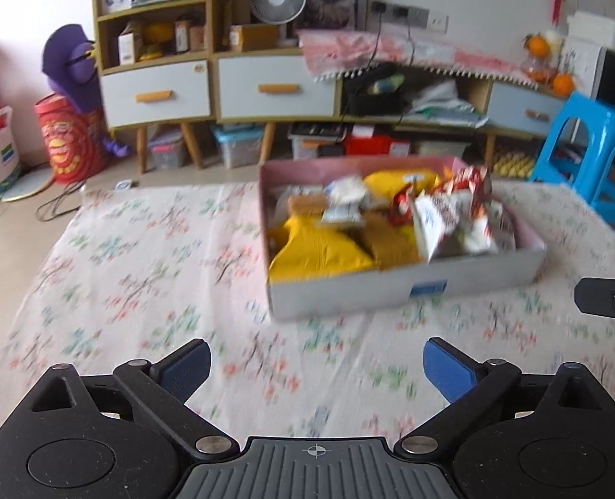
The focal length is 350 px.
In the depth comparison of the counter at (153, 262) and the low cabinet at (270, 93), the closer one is the counter.
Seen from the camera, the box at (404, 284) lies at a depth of twenty-six centimetres.
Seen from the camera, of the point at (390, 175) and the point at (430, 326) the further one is the point at (390, 175).
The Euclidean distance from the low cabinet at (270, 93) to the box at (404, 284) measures ninety-three centimetres.
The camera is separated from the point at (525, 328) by twenty-six centimetres.
